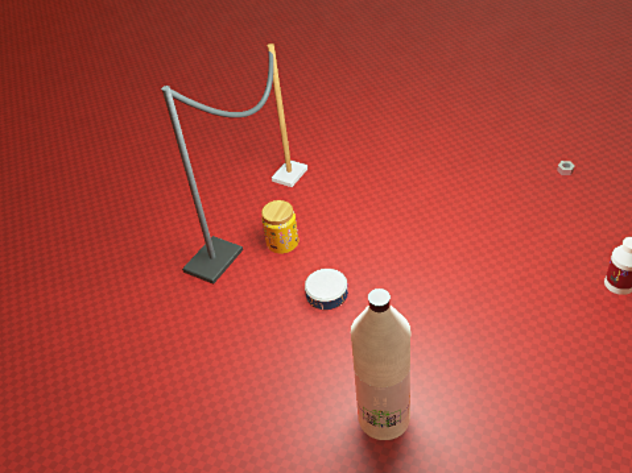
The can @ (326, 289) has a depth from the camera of 4.4 feet.
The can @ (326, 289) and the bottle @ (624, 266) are 1.8 feet apart.
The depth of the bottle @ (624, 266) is 4.1 feet.
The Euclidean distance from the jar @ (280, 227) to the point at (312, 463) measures 1.6 feet.
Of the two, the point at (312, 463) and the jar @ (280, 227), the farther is the jar @ (280, 227).
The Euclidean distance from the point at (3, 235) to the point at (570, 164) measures 4.4 feet.
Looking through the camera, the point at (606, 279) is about 4.3 feet away.
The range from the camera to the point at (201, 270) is 4.7 feet.
